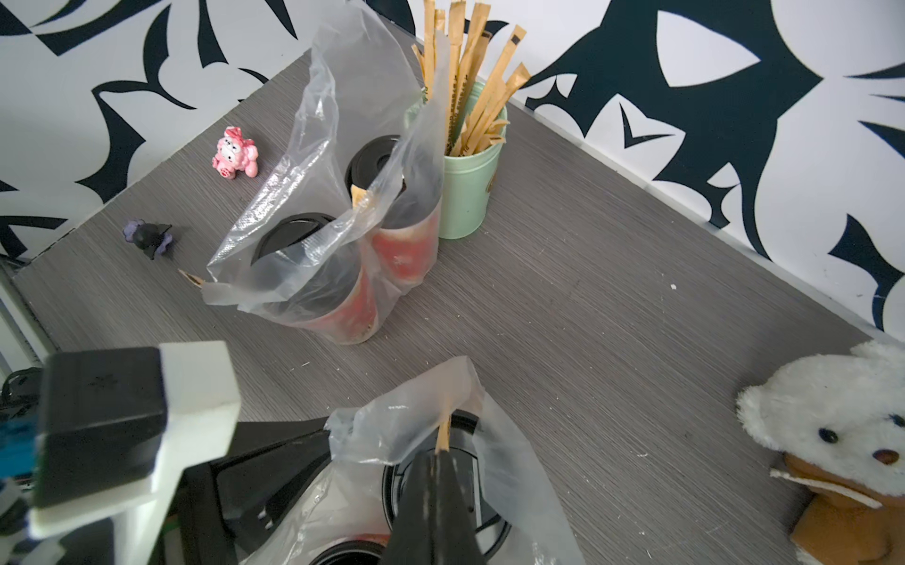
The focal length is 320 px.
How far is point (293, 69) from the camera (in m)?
0.571
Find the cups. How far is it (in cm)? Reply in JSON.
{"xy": [406, 254], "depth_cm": 32.7}
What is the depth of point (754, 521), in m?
0.340
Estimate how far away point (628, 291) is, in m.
0.429
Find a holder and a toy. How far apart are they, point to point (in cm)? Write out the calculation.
Holder: at (467, 195), depth ≈ 36.8 cm
Toy: at (234, 154), depth ≈ 46.5 cm
Gap across the image ≈ 34.2 cm
Depth gap = 46.5 − 36.8 = 9.7 cm
Straight-line distance = √(gap across the image² + depth gap²) = √(34.2² + 9.7²) = 35.5 cm
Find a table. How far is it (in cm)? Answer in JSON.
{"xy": [612, 302], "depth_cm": 42.4}
